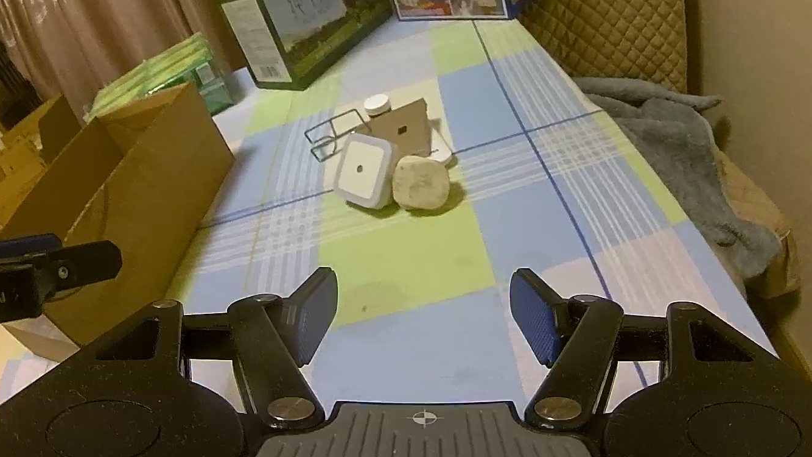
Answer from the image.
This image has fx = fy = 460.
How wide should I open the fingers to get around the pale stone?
Approximately 5.1 cm.
